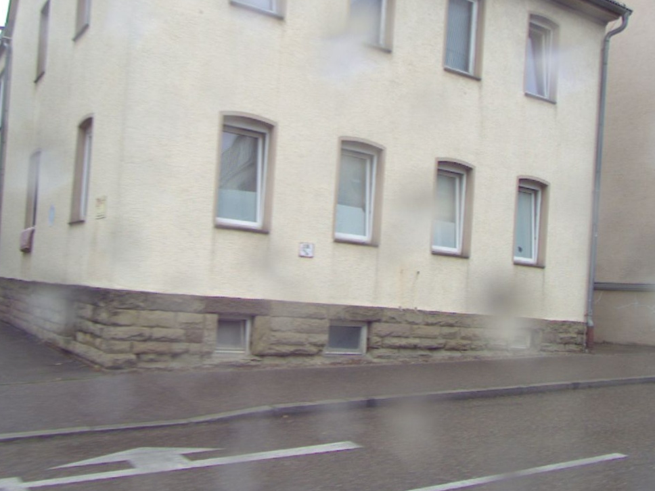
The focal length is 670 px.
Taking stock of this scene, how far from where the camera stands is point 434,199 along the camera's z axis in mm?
12495

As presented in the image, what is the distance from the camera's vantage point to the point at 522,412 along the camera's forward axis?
43.8 feet

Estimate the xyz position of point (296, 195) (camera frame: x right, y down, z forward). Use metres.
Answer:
(-0.49, -0.72, 10.23)

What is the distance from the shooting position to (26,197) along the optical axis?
13.7 metres

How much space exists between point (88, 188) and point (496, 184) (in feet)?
24.4

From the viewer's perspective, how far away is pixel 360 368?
10.4 m

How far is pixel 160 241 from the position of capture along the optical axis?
8891 mm

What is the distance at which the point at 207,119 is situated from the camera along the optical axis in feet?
30.7

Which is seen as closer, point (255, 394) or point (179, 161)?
point (179, 161)

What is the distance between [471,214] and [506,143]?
1592 millimetres

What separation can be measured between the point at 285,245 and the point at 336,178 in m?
1.69

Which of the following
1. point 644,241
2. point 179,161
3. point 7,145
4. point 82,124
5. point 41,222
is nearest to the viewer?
point 179,161

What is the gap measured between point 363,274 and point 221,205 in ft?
8.82

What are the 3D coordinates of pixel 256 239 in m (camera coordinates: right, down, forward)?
(-1.06, -0.08, 9.82)

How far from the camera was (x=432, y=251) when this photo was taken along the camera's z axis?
39.1 ft

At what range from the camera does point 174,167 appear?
9.06m

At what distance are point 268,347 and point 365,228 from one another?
2.65m

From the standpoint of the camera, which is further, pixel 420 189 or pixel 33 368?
pixel 420 189

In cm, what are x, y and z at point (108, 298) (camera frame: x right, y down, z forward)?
(-288, 67, 846)

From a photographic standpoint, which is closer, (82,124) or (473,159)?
(82,124)

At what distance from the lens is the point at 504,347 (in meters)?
13.0

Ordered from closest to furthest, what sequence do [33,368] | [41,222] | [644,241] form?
1. [33,368]
2. [41,222]
3. [644,241]

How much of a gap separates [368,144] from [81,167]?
4729 mm
